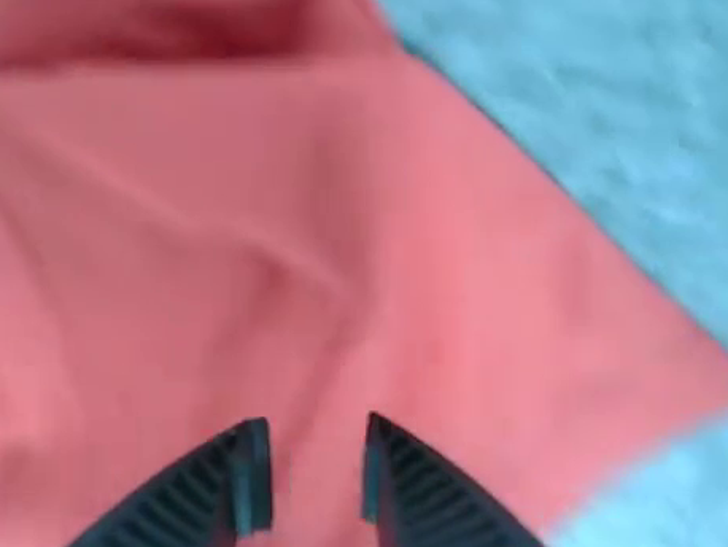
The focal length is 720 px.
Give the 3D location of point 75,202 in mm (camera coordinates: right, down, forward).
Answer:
(-60, -15, 146)

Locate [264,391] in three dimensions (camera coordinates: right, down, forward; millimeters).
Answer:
(-23, 27, 161)

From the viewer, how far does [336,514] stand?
0.171 m

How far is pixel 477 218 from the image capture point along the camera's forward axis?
0.149 m

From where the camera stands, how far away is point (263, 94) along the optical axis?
0.466ft

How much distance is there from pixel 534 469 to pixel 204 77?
0.370 feet

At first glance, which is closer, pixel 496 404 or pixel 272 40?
pixel 272 40

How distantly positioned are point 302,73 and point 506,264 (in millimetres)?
56

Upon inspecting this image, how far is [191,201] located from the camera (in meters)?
0.147

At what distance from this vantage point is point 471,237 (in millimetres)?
150

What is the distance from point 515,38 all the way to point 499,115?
0.55 inches

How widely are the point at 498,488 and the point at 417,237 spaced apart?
0.064 metres

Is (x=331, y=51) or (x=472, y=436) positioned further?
(x=472, y=436)

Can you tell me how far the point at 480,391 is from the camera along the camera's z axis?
6.34 inches

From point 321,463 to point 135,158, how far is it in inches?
3.17

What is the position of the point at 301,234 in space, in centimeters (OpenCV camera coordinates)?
(-1.3, -0.8, 15.0)

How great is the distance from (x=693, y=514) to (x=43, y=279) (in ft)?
0.511

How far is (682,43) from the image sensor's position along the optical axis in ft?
0.457

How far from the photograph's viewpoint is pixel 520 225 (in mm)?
149

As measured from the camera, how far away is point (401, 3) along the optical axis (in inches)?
5.47
